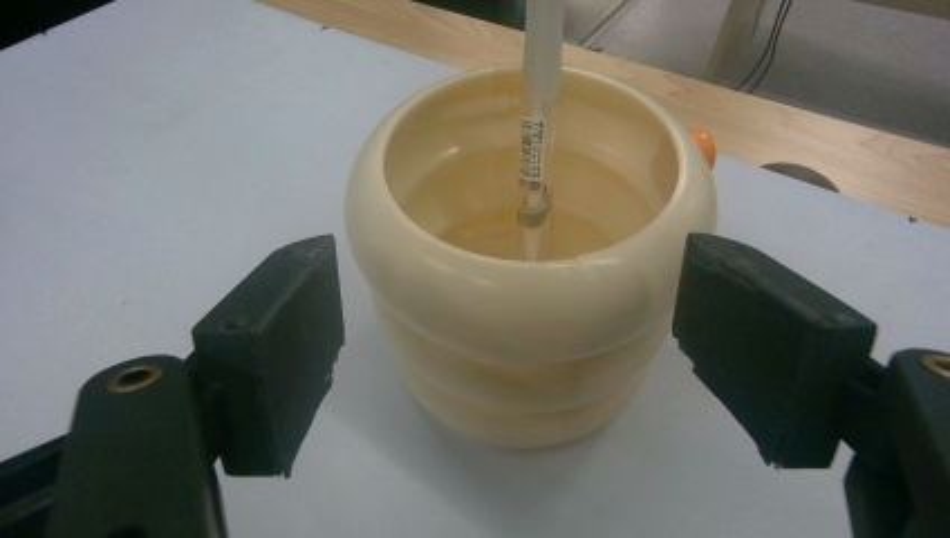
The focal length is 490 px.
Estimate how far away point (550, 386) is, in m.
0.134
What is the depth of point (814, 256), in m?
0.228
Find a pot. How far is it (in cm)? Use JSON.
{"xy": [527, 337], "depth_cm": 11.0}
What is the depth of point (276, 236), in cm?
24.7
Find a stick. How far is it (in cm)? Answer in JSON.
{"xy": [536, 124], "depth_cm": 14.9}
